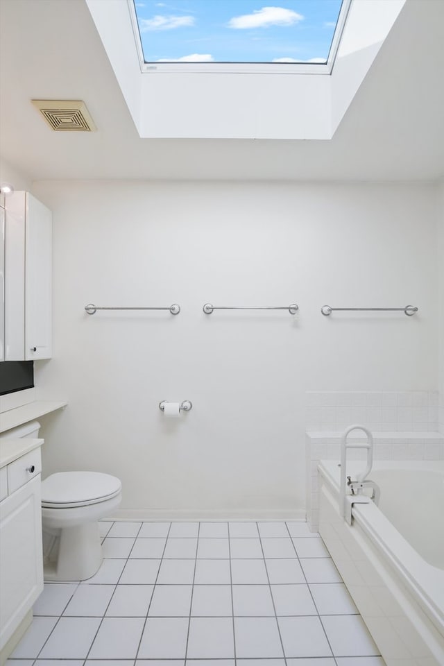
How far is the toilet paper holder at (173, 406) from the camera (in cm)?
248.6
